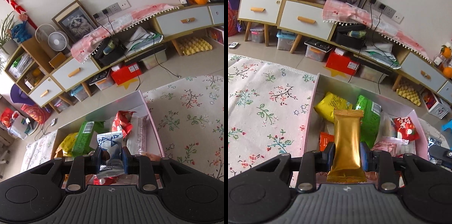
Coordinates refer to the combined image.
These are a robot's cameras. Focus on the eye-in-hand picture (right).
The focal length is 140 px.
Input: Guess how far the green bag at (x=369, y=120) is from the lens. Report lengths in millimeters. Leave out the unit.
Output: 232
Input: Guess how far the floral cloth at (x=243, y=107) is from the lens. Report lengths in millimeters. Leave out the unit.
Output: 192
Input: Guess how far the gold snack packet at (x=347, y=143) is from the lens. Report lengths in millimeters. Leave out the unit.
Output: 146
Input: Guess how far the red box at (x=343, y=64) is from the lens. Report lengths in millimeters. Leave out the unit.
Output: 978
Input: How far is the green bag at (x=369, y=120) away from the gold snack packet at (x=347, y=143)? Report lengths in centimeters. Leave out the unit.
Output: 9.6
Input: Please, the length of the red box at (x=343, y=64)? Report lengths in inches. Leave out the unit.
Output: 9.0
